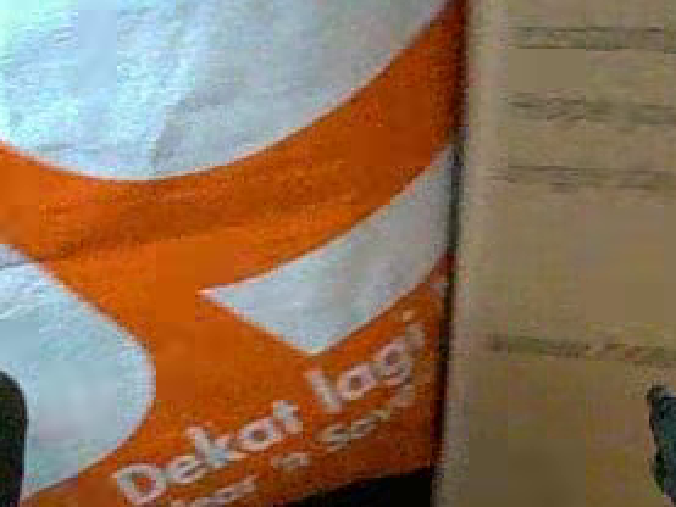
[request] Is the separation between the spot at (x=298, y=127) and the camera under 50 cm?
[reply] Yes.
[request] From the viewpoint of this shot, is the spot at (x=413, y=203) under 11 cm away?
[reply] No.
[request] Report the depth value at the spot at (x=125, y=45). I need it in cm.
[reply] 20.5 cm.
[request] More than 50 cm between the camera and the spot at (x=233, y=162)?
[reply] No.
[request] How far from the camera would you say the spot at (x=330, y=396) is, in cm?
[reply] 27.7 cm.
